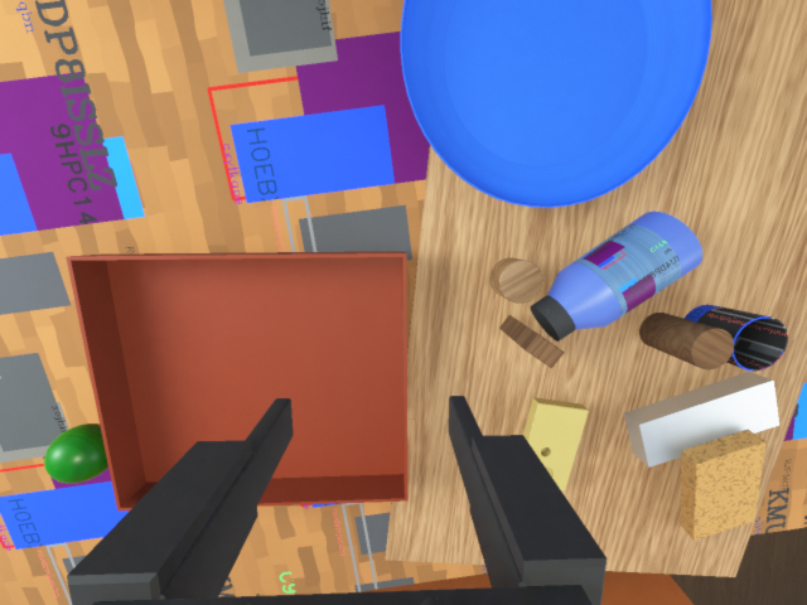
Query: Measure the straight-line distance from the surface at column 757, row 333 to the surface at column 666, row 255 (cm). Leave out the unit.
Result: 11.4
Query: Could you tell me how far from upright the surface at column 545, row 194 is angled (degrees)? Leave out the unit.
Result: 64
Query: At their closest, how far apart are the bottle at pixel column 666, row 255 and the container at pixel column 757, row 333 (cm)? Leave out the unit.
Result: 4.7
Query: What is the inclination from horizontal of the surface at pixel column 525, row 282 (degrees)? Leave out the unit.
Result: 0
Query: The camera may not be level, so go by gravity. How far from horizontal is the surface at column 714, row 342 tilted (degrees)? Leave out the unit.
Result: 0
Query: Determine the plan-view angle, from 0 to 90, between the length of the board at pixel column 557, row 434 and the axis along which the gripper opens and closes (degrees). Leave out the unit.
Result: 81
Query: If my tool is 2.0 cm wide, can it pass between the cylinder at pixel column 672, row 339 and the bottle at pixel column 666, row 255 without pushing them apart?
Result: yes
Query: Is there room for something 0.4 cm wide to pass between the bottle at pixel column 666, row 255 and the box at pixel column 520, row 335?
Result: yes
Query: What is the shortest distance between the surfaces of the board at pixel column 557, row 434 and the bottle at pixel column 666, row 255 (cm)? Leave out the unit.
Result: 5.7
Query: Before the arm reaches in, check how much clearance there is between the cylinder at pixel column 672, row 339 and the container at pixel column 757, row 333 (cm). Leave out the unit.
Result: 0.4
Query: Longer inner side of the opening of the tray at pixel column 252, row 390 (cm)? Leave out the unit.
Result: 20.7
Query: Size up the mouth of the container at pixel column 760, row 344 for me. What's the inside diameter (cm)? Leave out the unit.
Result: 3.6
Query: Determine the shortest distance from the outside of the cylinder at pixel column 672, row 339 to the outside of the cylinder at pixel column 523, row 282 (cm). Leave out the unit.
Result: 9.8
